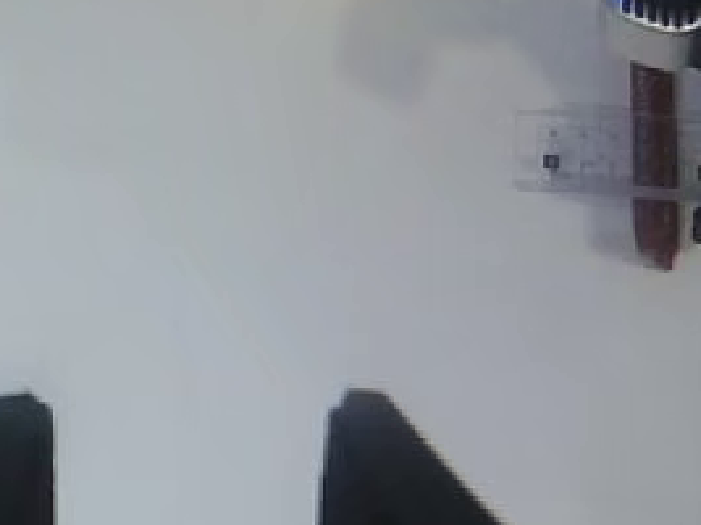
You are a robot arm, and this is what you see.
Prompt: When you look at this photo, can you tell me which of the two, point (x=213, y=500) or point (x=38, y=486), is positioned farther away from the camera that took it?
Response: point (x=213, y=500)

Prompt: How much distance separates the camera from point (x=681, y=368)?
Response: 452mm

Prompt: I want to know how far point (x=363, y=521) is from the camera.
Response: 100mm

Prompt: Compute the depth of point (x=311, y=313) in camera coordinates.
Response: 452mm

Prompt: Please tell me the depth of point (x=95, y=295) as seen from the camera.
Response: 451mm

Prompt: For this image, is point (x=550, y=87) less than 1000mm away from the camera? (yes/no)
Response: yes

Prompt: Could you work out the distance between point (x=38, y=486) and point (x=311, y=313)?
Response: 347mm

